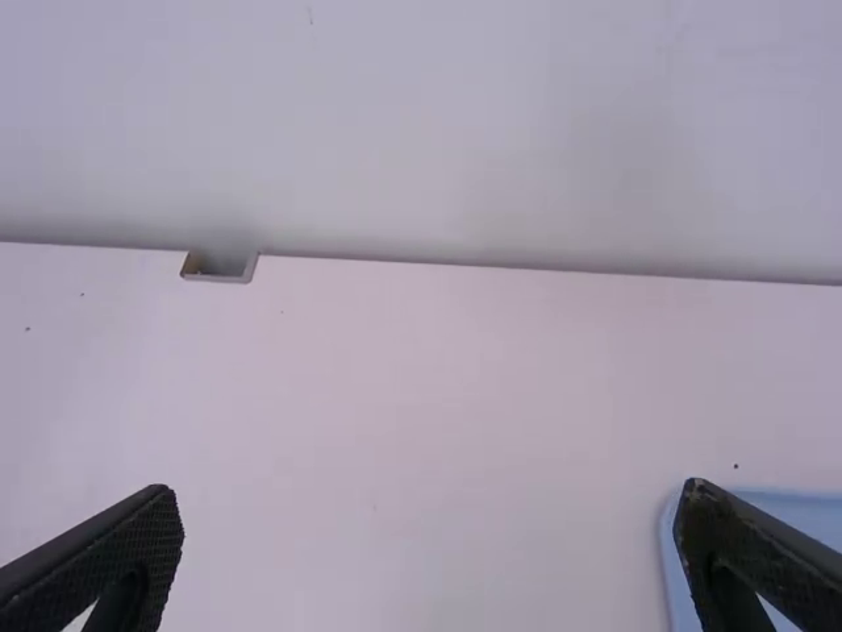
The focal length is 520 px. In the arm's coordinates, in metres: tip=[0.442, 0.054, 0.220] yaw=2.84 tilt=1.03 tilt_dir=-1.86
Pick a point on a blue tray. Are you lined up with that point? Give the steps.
Blue tray: pixel (813, 514)
Spot straight below the gripper: (436, 614)
Offset right in the picture ≈ 0.248 m
Offset up in the picture ≈ 0.056 m
Picture right, in the arm's axes = (cos(yaw), sin(yaw)) = (cos(2.84), sin(2.84)) = (-0.955, 0.297)
Picture up, in the arm's axes = (-sin(yaw), cos(yaw)) = (-0.297, -0.955)
Move = offset right * picture right + offset up * picture up = 0.248 * (-0.955, 0.297) + 0.056 * (-0.297, -0.955) = (-0.253, 0.020) m
New position = tip + move = (0.442, 0.054) + (-0.253, 0.020) = (0.189, 0.074) m
Distance to move = sqrt((-0.253)^2 + 0.020^2) = 0.254 m
Lined up (within 0.02 m)? 0.254 >= 0.02, so no
